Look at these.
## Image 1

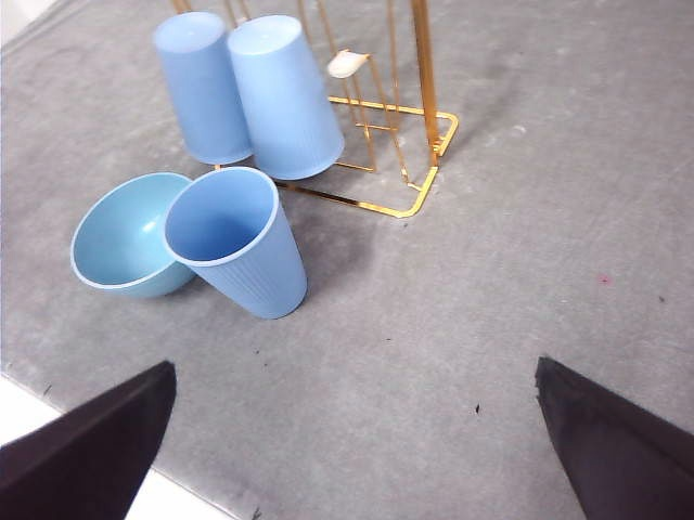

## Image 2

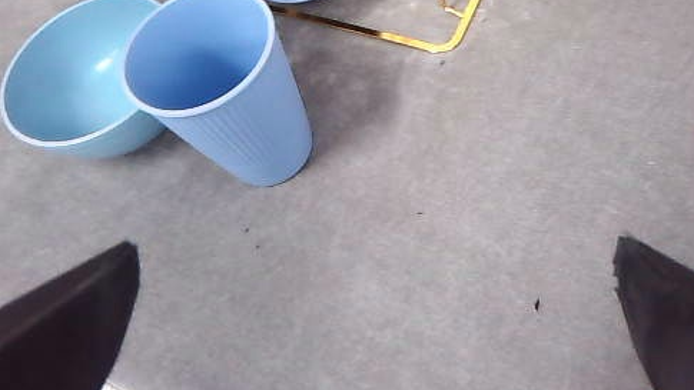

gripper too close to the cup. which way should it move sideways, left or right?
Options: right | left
right
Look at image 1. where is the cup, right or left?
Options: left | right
left
